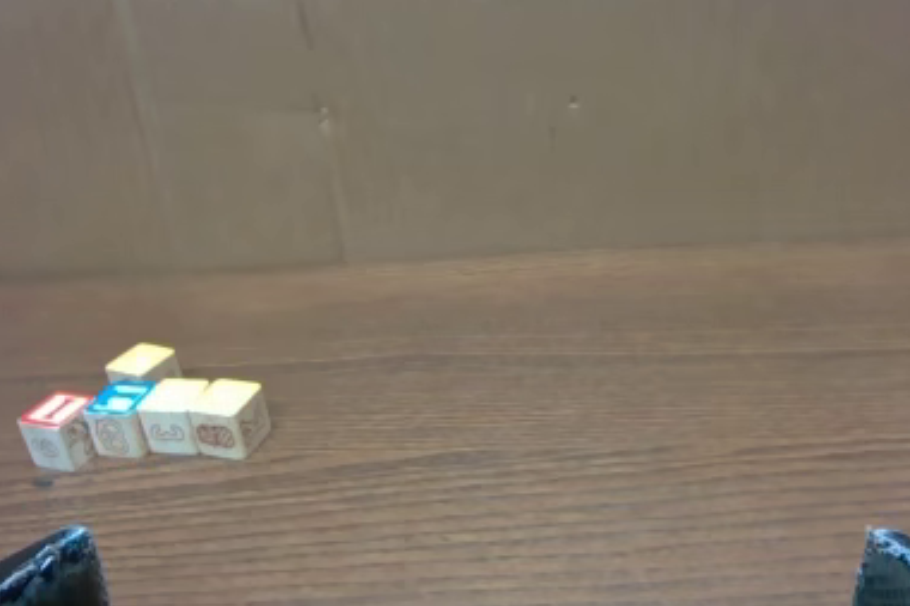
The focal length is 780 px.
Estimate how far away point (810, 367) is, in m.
0.449
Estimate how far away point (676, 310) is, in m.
0.526
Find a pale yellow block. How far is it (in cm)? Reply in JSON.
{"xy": [228, 410], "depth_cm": 41.3}
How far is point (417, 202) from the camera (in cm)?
62.3
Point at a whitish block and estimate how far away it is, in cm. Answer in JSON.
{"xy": [53, 425], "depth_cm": 41.3}
